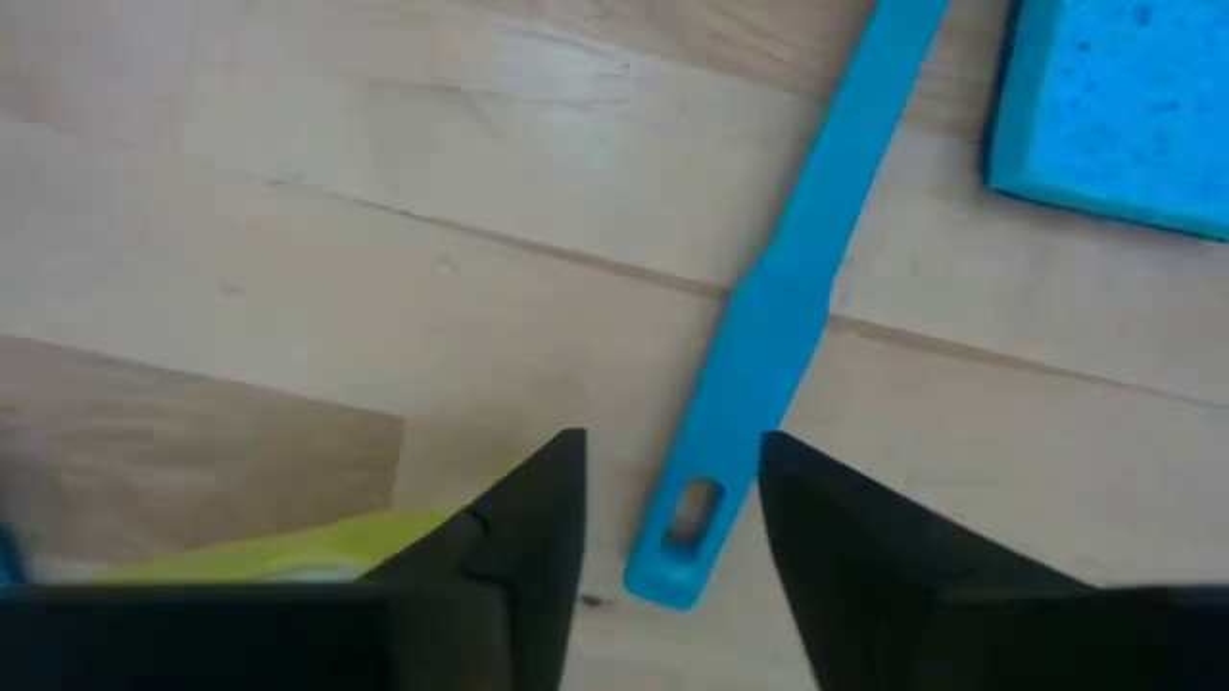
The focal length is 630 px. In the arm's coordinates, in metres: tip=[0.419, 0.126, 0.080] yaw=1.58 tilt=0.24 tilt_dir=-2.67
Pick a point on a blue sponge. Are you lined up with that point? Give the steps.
Blue sponge: at (1126, 106)
Spot straight below the gripper: (679, 401)
Gap right in the image ≈ 0.093 m
Gap up in the image ≈ 0.065 m
Image right, in the arm's axes = (cos(yaw), sin(yaw)) = (cos(1.58), sin(1.58)) = (-0.009, 1.000)
Image up, in the arm's axes = (-sin(yaw), cos(yaw)) = (-1.000, -0.009)
Move = gap right × image right + gap up × image up = 0.093 × (-0.009, 1.000) + 0.065 × (-1.000, -0.009) = (-0.066, 0.092) m
Goal = tip + move = (0.419, 0.126) + (-0.066, 0.092) = (0.353, 0.218) m
Length of the move = √((-0.066)² + 0.092²) = 0.113 m
Lined up (within 0.02 m)? 0.113 ≥ 0.02, so no
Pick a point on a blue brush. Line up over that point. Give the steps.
Blue brush: at (771, 365)
Spot straight below the gripper: (679, 401)
Gap right in the image ≈ 0.021 m
Gap up in the image ≈ 0.009 m
Image right, in the arm's axes = (cos(yaw), sin(yaw)) = (cos(1.58), sin(1.58)) = (-0.009, 1.000)
Image up, in the arm's axes = (-sin(yaw), cos(yaw)) = (-1.000, -0.009)
Move = gap right × image right + gap up × image up = 0.021 × (-0.009, 1.000) + 0.009 × (-1.000, -0.009) = (-0.009, 0.021) m
Goal = tip + move = (0.419, 0.126) + (-0.009, 0.021) = (0.410, 0.147) m
Length of the move = √((-0.009)² + 0.021²) = 0.023 m
Lined up already (within 0.02 m)? 0.023 ≥ 0.02, so no
